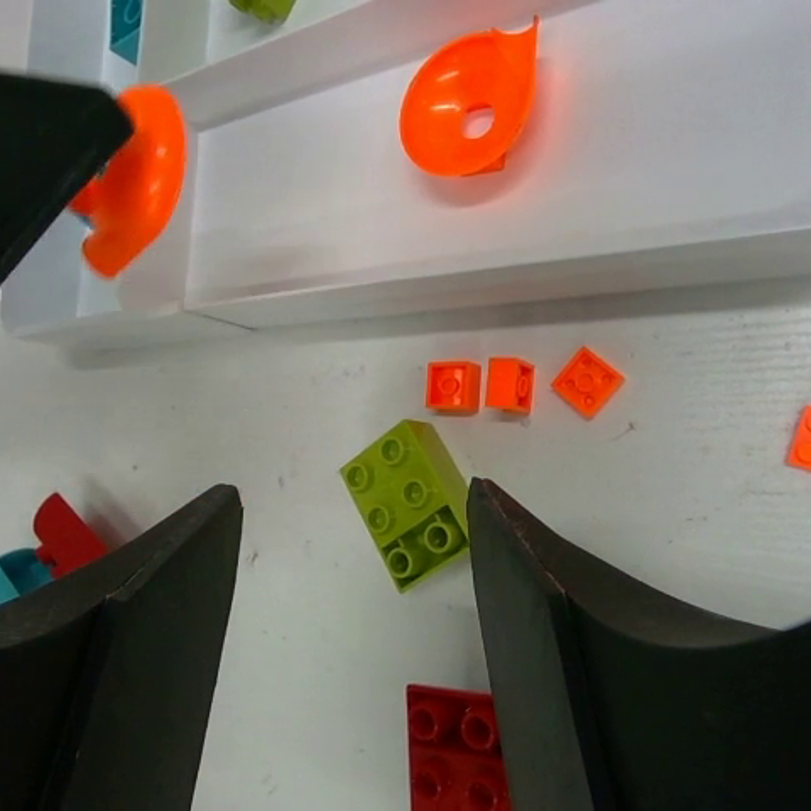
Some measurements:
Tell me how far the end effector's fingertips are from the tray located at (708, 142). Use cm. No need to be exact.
15cm
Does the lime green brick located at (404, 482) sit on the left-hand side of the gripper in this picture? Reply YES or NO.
NO
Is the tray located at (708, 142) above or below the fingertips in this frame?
above
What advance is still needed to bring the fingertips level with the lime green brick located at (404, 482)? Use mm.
38mm
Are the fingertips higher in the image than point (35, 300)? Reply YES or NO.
NO
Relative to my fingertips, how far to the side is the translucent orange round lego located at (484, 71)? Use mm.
right by 41mm
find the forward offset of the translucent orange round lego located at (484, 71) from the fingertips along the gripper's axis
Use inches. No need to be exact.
6in
